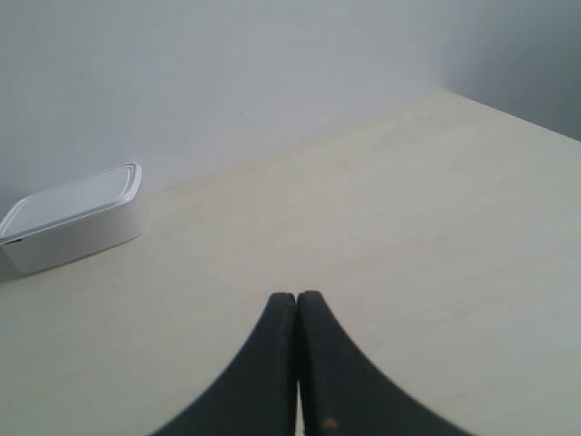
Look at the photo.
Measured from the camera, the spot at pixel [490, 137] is 59.1 cm away.
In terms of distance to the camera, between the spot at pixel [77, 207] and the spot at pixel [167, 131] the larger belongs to the spot at pixel [167, 131].
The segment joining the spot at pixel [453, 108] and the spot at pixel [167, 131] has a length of 44.0 cm.
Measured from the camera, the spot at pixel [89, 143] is 64.0 cm away.
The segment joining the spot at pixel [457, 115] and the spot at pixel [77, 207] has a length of 54.9 cm.
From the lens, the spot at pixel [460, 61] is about 73.9 cm away.
